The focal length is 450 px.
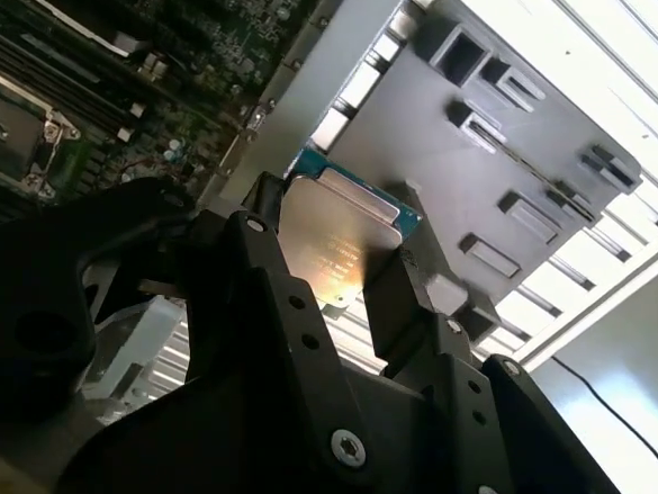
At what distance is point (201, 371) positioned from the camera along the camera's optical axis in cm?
9.1

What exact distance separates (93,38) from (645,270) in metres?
0.48

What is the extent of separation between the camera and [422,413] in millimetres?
87

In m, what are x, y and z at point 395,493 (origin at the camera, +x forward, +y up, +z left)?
(0.067, -0.037, -0.010)

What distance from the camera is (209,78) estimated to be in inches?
11.80

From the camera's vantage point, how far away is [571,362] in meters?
0.49

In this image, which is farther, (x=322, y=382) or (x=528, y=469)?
(x=528, y=469)

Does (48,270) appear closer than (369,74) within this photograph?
Yes

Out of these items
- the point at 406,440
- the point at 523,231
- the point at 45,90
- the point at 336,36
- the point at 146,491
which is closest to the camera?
the point at 146,491

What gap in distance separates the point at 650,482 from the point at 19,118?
0.83 m

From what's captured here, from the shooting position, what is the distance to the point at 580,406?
0.53 meters

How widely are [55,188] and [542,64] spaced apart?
1.241 ft

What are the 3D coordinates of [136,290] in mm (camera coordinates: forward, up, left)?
(95, -10, 42)

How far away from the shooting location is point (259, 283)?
0.289 ft

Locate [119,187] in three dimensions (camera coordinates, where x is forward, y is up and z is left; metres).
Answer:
(0.099, 0.013, 0.047)

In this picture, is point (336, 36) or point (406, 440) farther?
point (336, 36)

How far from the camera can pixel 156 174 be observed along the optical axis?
33.3cm

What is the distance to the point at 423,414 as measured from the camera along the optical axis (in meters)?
0.09

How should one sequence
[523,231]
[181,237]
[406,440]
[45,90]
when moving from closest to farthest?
[406,440] < [181,237] < [45,90] < [523,231]

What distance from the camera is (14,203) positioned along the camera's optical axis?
0.34 meters

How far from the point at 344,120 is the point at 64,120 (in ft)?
0.66

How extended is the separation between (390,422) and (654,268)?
0.45 metres

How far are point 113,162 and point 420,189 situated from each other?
0.783 ft
